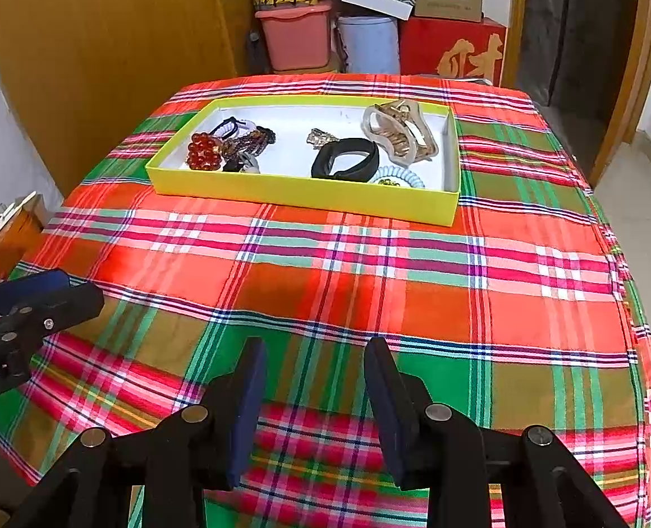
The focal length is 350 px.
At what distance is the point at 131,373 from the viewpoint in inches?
7.64

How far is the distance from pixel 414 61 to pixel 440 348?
1137 millimetres

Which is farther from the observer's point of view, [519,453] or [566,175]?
[566,175]

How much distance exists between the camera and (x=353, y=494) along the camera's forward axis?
144 mm

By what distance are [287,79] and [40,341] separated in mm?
486

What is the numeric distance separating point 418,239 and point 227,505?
21.3cm

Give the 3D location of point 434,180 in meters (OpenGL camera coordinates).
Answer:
(0.097, 0.074, -0.290)

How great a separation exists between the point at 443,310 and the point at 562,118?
6.122 feet

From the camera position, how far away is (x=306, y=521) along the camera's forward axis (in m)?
0.14

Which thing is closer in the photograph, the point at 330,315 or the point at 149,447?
the point at 149,447

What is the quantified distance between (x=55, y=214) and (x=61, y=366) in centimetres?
22.2

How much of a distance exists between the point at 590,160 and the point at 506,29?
0.71 m

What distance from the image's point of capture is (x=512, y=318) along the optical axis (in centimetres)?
20.0

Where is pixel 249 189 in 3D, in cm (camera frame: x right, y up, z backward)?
(-6.3, 6.2, -27.8)

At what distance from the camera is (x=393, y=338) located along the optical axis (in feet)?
0.66

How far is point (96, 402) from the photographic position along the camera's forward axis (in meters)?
0.18

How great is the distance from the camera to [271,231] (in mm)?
266

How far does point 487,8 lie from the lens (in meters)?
0.94

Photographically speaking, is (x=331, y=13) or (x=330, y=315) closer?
(x=330, y=315)

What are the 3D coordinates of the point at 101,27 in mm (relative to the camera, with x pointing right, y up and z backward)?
(-559, 599, -578)

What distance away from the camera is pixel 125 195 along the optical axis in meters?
0.32

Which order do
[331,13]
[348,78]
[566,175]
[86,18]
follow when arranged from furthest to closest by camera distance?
1. [331,13]
2. [86,18]
3. [348,78]
4. [566,175]

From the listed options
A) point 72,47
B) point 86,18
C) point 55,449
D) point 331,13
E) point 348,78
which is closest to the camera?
point 55,449
